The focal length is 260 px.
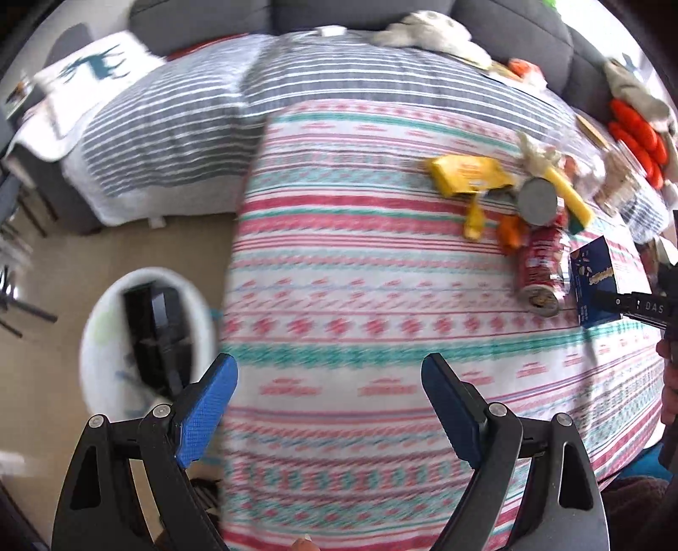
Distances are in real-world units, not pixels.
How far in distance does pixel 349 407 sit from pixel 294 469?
61mm

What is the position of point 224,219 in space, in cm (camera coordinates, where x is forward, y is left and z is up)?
(62.1, 27.8, 17.0)

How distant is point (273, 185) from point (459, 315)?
223mm

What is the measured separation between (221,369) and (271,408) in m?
0.090

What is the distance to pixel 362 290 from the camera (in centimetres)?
20.7

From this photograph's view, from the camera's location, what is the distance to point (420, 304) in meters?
0.203

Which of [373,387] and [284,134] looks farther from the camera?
[284,134]

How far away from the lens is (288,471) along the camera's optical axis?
14.6 cm

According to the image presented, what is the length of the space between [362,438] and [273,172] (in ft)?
0.894

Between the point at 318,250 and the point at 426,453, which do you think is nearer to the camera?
the point at 426,453

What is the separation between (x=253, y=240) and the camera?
231 millimetres

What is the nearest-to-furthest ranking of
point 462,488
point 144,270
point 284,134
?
point 462,488 → point 144,270 → point 284,134

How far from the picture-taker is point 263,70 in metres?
0.337

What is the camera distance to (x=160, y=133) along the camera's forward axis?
0.345 metres

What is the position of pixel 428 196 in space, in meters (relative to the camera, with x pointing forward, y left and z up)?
(0.254, -0.103, 0.096)

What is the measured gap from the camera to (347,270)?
215 millimetres

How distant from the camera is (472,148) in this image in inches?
11.81
